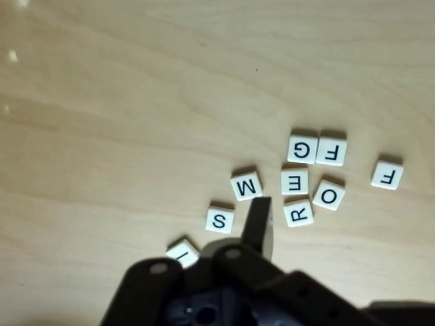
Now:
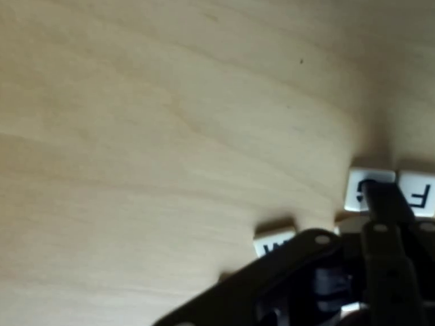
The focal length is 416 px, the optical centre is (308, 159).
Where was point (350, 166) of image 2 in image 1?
[290, 134]
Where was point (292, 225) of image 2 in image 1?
[255, 170]
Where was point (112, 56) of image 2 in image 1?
[145, 66]
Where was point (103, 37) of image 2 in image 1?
[140, 55]
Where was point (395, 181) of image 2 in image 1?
[317, 143]
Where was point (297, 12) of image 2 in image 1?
[253, 41]
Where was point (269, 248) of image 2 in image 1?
[240, 185]
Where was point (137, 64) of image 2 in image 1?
[160, 71]
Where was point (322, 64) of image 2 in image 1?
[270, 72]
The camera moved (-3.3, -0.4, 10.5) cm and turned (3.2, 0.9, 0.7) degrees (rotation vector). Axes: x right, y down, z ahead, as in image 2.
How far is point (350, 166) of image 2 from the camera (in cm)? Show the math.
Match in image 1: (290, 134)
Lens distortion: small
Corrected for the turn = (290, 134) rotated by (-3.2, -0.9, -0.7) degrees = (283, 158)
Parallax in x = 283 − 350 = -67 px
Pixels from centre = 283 − 308 = -25 px
Depth = (focal length × move right − pixels from centre × move ahead) ÷ parallax = (416 × (-3.3) − (-25) × 10.5) ÷ (-67) = (-1372.8 − (-262.5)) ÷ (-67) = -1110.3 ÷ (-67) = 16.6 cm
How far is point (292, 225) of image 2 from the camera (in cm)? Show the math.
Match in image 1: (255, 170)
Lens distortion: small
Corrected for the turn = (255, 170) rotated by (-3.2, -0.9, -0.7) degrees = (248, 194)
Parallax in x = 248 − 292 = -44 px
Pixels from centre = 248 − 308 = -60 px
Depth = (focal length × move right − pixels from centre × move ahead) ÷ parallax = (416 × (-3.3) − (-60) × 10.5) ÷ (-44) = (-1372.8 − (-630)) ÷ (-44) = -742.8 ÷ (-44) = 16.9 cm
